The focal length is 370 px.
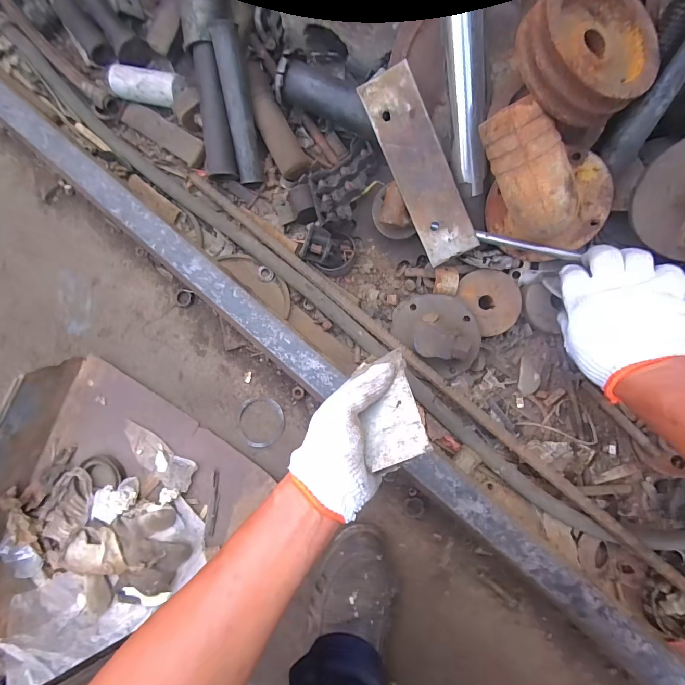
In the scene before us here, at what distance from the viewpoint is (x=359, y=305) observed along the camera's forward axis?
1.623 feet

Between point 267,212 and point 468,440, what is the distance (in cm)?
41.2

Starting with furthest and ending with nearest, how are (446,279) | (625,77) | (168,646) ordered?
(446,279), (625,77), (168,646)

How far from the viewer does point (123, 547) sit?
1.627ft

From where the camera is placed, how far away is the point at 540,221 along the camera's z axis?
1.207 ft

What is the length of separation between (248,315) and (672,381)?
0.408 m

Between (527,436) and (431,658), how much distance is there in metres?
0.331

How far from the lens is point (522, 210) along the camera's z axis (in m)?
0.364

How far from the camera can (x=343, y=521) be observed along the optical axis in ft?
1.033

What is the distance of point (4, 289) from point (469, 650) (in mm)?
857

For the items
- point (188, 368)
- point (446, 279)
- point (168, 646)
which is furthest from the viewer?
point (188, 368)

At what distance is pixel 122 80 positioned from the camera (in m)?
0.518

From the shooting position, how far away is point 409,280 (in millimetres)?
494

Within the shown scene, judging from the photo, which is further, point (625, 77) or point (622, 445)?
point (622, 445)

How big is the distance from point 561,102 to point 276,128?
34.0 cm

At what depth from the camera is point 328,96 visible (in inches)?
17.33

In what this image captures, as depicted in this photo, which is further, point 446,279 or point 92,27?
point 92,27

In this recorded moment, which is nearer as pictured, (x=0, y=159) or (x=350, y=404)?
(x=350, y=404)

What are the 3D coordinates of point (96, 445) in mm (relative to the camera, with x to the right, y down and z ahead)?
(-358, 149, 535)

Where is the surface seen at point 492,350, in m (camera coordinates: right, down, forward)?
(0.198, 0.011, 0.485)

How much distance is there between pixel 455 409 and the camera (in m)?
0.483

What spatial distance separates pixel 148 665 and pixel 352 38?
0.652m

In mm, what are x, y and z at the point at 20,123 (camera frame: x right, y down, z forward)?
(-421, -287, 481)
